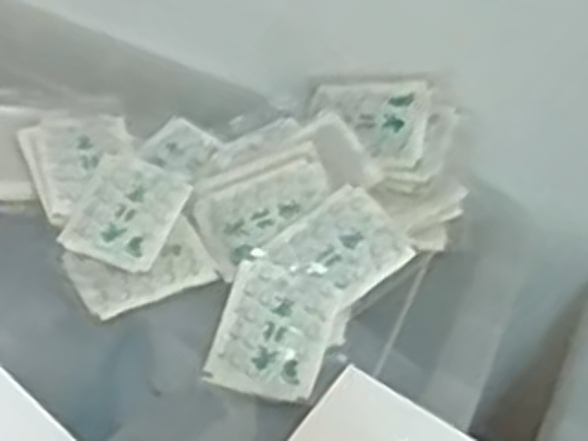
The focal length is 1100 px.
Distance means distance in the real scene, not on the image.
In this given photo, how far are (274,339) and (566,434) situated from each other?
0.159 meters

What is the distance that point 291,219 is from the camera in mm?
659

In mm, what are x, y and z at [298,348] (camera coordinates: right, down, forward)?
(2, 70, 611)

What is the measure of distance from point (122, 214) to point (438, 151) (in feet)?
0.641

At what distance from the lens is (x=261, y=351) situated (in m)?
0.606

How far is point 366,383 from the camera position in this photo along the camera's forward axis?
0.536m

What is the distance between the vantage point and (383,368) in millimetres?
633

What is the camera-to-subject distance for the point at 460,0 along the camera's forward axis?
887 mm

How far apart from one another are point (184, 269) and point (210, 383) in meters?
0.076

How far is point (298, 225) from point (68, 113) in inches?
6.85

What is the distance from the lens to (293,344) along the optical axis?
0.611 meters

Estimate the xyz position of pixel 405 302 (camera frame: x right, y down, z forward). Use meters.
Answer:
(0.064, 0.048, 0.664)

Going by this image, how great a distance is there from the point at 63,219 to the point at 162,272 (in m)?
0.072

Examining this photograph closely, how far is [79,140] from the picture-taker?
688mm

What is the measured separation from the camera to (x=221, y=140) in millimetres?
714

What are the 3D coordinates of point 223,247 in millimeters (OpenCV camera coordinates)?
(-43, 16, 655)

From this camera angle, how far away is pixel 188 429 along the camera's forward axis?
0.581m
